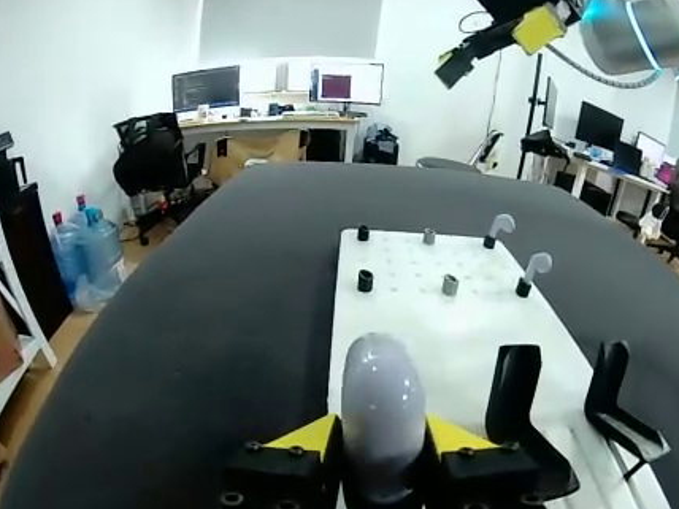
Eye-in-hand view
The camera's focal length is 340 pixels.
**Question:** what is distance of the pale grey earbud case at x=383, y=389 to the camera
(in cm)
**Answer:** 8.4 cm

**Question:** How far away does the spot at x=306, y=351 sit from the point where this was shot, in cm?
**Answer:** 18.8 cm

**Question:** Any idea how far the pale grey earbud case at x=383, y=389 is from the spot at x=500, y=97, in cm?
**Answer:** 308.5 cm

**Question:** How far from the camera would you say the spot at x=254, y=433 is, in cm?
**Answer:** 13.6 cm

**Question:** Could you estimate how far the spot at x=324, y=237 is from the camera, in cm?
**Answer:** 32.6 cm

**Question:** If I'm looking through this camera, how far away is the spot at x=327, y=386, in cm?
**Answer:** 16.4 cm

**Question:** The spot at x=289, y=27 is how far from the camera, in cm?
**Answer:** 227.7 cm

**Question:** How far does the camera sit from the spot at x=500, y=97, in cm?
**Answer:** 245.2 cm

